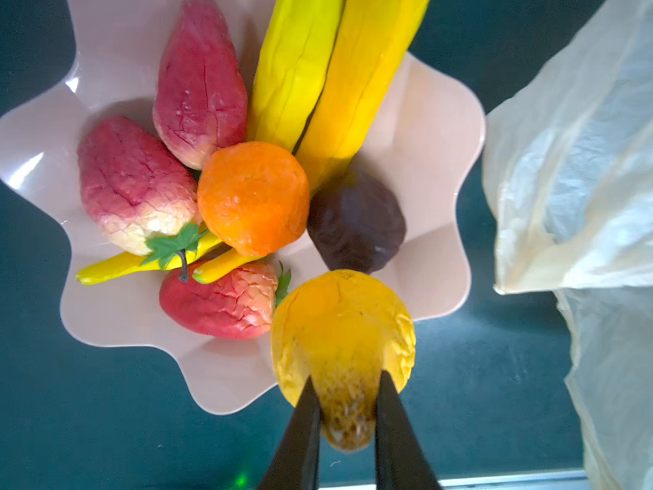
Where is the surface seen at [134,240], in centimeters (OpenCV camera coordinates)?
(-9.5, -0.2, 14.4)

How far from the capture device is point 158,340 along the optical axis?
0.197 metres

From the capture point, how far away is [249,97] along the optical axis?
15.5cm

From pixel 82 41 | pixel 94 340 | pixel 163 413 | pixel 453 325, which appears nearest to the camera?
pixel 82 41

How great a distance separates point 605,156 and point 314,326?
14.2 centimetres

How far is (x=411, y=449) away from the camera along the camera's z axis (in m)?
0.065

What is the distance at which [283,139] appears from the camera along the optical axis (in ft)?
0.493

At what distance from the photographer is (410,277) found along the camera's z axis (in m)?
0.186

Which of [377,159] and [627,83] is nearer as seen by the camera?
[627,83]

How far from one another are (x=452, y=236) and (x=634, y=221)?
3.05 inches

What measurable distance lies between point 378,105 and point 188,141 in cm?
9.7

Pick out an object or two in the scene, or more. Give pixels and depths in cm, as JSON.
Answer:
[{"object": "yellow pear", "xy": [343, 334], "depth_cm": 9.4}, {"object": "peach-pink dish", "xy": [436, 139], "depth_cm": 14.7}]

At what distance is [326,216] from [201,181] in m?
0.065

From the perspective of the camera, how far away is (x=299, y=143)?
0.534 ft

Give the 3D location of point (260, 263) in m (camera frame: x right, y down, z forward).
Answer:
(-0.043, 0.012, 0.186)

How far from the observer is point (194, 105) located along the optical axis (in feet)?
0.437

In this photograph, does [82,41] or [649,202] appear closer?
[649,202]

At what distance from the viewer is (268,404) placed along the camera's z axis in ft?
0.933
